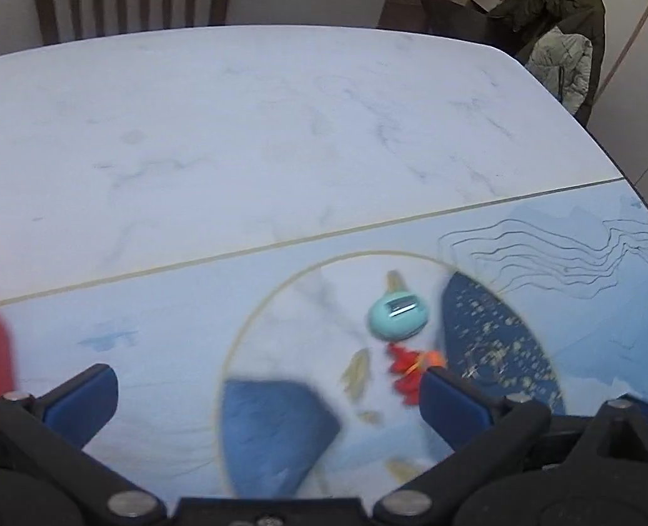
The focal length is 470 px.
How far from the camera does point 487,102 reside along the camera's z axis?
496 millimetres

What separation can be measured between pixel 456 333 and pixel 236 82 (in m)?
0.292

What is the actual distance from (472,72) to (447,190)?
0.240m

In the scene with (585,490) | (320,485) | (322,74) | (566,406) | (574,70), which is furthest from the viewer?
(574,70)

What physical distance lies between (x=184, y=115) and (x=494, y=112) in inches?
13.37

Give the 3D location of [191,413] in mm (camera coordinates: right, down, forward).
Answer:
(-71, 83, 238)

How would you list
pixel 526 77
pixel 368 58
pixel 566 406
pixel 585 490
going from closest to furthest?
pixel 585 490
pixel 566 406
pixel 368 58
pixel 526 77

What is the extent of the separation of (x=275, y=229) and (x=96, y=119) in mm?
183

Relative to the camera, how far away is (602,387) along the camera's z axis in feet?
1.031

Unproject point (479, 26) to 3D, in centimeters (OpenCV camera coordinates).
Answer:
(56.8, -82.4, 143.1)

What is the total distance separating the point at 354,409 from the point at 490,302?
13.8 cm

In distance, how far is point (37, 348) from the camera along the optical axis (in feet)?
0.759

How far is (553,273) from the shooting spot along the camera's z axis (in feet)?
1.204

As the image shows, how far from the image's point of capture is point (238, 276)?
0.293 m

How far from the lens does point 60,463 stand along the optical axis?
0.065 meters

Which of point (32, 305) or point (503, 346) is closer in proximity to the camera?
point (32, 305)

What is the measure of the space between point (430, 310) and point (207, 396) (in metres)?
0.159

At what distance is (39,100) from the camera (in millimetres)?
340

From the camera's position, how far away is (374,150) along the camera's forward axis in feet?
1.295

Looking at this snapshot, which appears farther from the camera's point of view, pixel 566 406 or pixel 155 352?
pixel 566 406

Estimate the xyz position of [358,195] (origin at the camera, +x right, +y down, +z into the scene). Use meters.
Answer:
(0.027, -0.052, 0.358)

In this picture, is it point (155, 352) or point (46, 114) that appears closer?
point (155, 352)

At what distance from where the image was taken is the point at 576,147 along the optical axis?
0.501 metres
